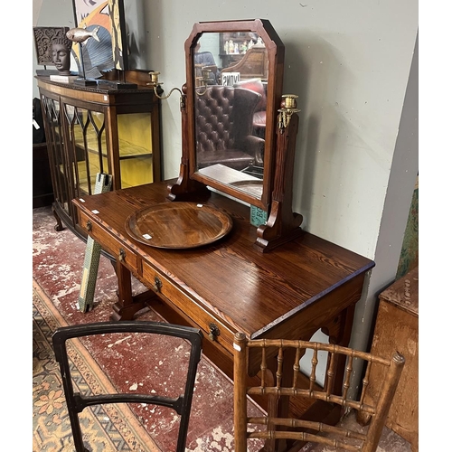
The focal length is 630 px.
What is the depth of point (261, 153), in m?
2.464
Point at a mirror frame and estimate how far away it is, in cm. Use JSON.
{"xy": [271, 104], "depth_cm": 233.1}
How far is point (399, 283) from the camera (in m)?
2.546
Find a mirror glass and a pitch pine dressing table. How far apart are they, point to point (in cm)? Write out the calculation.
Mirror glass: pixel (234, 106), depth ~ 254.8 cm
Pitch pine dressing table: pixel (240, 258), depth ~ 239.2 cm
Gap in the image plane ~ 61.4 cm
Depth gap = 254.8 - 239.2 = 15.6 cm
Total distance = sqrt(gap in the image plane**2 + depth gap**2) = sqrt(61.4**2 + 15.6**2) = 63.4 cm
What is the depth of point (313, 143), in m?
2.483
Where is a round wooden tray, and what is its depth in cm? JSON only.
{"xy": [178, 225], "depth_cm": 261.8}
